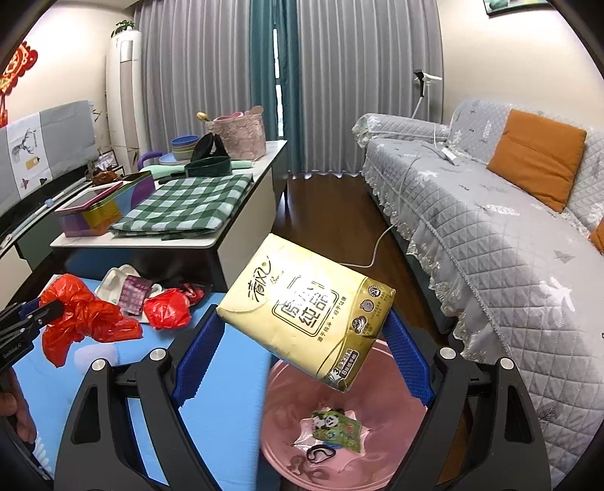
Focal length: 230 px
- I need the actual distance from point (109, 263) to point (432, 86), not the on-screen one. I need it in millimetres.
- 2443 millimeters.
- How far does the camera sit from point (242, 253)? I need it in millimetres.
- 493 millimeters.
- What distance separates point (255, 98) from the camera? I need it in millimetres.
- 1694 millimeters.
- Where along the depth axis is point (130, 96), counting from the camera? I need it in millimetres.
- 1263 millimeters.
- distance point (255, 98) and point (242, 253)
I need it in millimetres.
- 1807 millimeters.
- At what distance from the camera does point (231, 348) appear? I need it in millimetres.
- 292 millimeters.
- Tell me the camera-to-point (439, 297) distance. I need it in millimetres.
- 550 millimeters.
